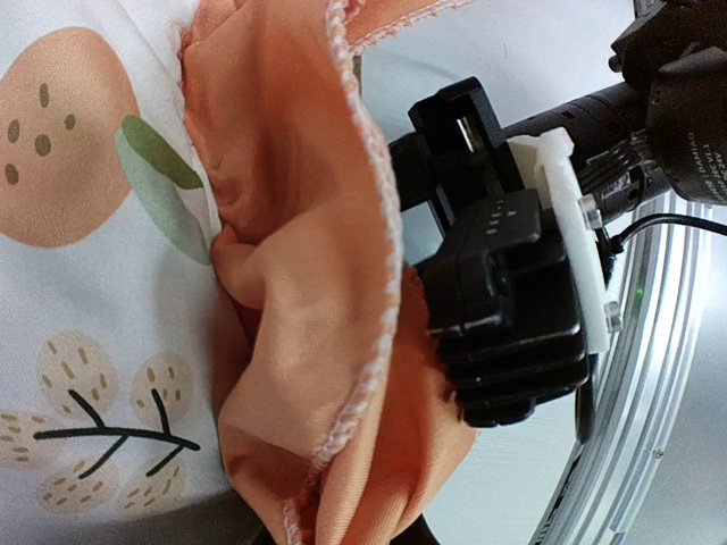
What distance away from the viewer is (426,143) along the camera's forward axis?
0.126 metres

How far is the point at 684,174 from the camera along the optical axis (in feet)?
0.313

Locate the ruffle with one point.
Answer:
[294,295]

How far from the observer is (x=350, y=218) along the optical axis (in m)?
0.072

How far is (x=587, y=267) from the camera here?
0.207 feet

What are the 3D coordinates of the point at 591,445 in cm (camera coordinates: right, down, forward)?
(19.5, 14.7, 25.3)

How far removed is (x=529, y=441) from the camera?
246 mm

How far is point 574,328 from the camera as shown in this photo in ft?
0.167

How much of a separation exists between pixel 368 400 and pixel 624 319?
0.968 feet

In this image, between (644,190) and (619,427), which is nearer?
(644,190)

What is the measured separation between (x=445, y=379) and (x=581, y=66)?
0.327 meters

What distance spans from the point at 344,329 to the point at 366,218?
0.020 metres

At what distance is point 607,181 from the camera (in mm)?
124

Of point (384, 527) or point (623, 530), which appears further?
point (623, 530)

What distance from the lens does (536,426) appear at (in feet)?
0.808

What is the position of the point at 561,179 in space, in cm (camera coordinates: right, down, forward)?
(4.5, -1.8, 7.3)

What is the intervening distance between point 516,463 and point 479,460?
0.109ft

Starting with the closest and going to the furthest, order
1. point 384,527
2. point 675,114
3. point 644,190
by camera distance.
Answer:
point 384,527, point 675,114, point 644,190
